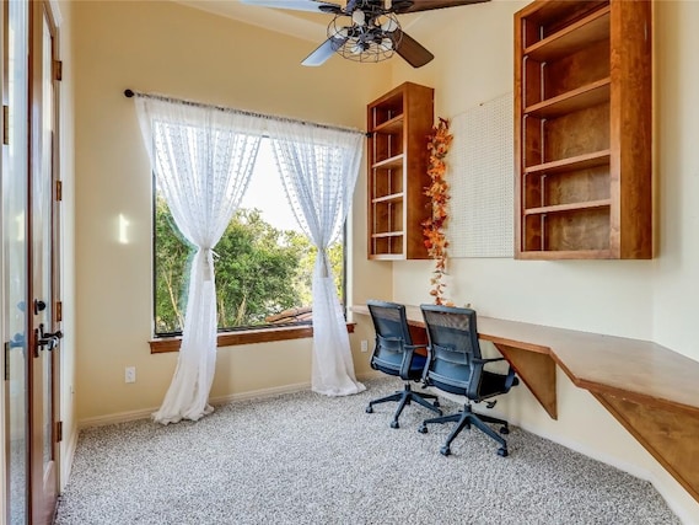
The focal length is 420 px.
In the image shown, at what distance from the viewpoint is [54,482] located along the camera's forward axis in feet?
6.77

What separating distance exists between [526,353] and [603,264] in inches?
28.3

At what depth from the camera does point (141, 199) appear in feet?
10.8

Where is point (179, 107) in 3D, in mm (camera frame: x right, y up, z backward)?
(-1327, 1215, -3355)

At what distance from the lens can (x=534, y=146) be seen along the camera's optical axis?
2.66 metres

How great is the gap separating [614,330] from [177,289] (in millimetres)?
3145

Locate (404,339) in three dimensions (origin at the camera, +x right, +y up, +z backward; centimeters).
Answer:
(41, -58, -312)

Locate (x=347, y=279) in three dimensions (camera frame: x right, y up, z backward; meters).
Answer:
(-0.02, -0.17, -4.25)

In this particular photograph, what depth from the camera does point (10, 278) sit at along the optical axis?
4.15ft

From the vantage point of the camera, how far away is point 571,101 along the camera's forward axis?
2.38 m

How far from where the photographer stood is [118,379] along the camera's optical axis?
3219 millimetres

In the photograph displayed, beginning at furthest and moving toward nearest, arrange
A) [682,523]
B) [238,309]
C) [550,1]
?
[238,309]
[550,1]
[682,523]

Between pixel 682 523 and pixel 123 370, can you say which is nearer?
pixel 682 523

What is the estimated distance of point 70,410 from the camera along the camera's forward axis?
2.70 m

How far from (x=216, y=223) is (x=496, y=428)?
2.66 meters

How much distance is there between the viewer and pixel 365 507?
2.07 meters

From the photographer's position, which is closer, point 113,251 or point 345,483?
point 345,483

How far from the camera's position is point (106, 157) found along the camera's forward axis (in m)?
3.18

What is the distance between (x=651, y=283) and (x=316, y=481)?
2.10 m

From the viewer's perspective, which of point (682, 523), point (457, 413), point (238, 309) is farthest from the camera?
point (238, 309)

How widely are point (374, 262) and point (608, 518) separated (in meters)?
2.83

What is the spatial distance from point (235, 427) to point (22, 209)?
2121 mm

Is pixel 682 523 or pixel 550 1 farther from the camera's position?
pixel 550 1
